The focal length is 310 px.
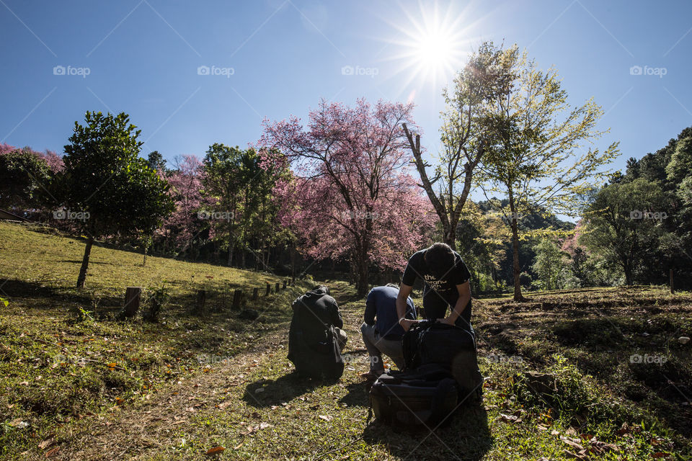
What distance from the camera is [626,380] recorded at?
4305mm

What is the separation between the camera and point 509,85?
49.8 ft

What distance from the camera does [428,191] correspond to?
42.6 feet

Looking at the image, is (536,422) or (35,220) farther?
(35,220)

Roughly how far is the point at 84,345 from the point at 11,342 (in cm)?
100

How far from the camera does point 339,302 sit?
67.3ft

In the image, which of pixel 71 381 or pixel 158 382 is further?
pixel 158 382

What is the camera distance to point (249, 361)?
7.30 metres

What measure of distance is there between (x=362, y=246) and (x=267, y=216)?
18763mm

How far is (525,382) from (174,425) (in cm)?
499

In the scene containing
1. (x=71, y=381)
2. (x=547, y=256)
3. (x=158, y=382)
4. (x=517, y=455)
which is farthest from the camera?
(x=547, y=256)

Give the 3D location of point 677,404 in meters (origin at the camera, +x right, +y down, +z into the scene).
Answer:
(4.06, 2.13, 3.76)

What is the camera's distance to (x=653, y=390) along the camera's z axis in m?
4.09

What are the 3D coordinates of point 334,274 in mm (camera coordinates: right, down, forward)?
(-1713, 6799, 47062)

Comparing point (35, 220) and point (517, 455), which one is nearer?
point (517, 455)

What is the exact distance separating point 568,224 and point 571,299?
79.3 m

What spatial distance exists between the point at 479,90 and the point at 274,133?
38.0ft

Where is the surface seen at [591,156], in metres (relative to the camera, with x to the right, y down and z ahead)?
(13.16, -3.96, 16.45)

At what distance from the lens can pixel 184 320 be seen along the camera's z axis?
9266 millimetres

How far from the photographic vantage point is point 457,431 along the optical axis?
3.57 metres

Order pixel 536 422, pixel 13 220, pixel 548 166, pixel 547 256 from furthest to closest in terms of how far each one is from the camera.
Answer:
pixel 547 256, pixel 13 220, pixel 548 166, pixel 536 422

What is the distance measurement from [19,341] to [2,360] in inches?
34.5

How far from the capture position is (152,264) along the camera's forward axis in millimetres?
20531
